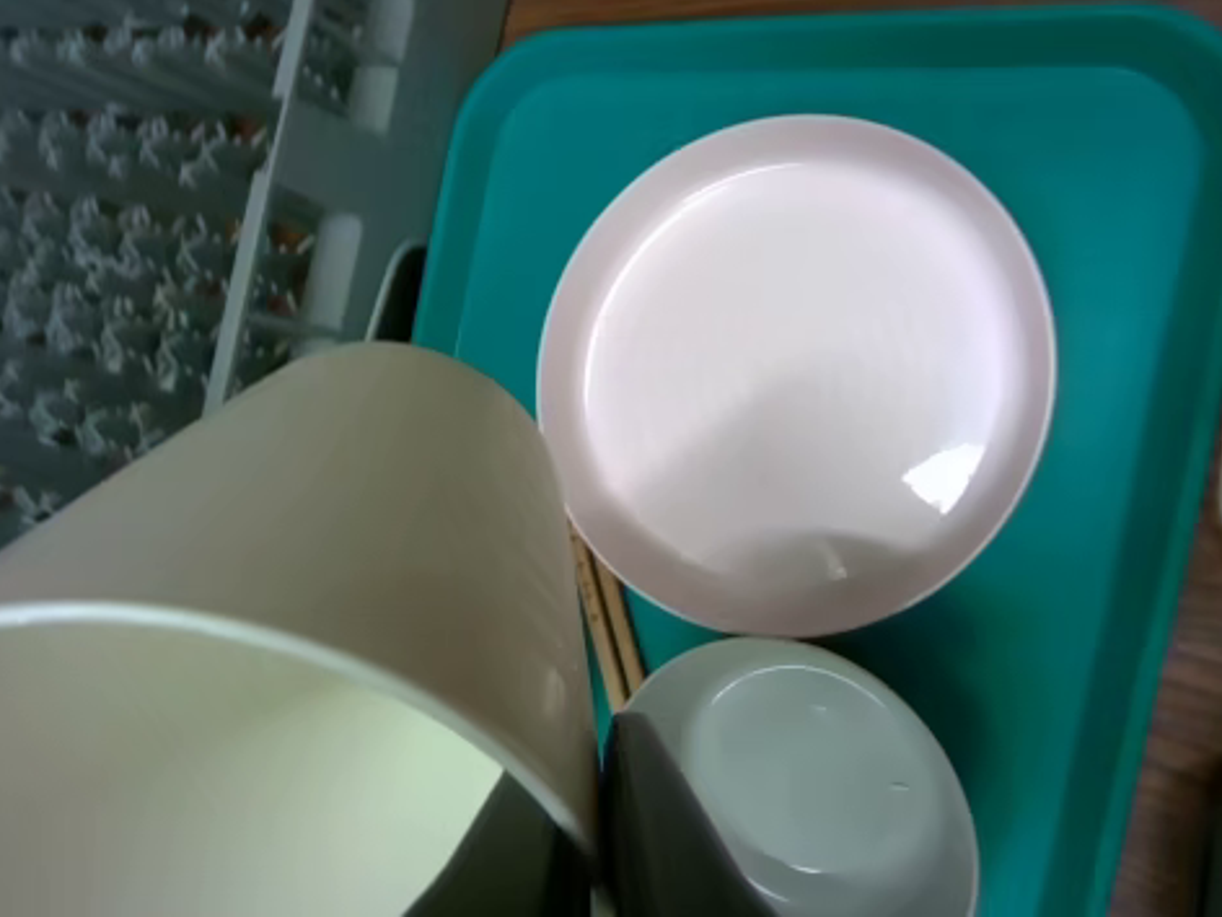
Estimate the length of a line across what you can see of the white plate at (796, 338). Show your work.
True size ≈ 18.5 cm
Edges: (718, 132), (879, 616)
Apparent size = √((879 - 718)² + (616 - 132)²) = 510 px
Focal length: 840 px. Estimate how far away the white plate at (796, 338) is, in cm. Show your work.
Depth = focal length · true size / apparent size = 840 · 18.5 / 510 = 30.5 cm
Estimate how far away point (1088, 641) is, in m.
0.265
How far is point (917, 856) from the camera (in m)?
0.269
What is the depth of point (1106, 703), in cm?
25.7
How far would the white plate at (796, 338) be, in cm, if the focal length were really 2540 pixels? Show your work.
Depth = focal length · true size / apparent size = 2540 · 18.5 / 510 = 92.1 cm
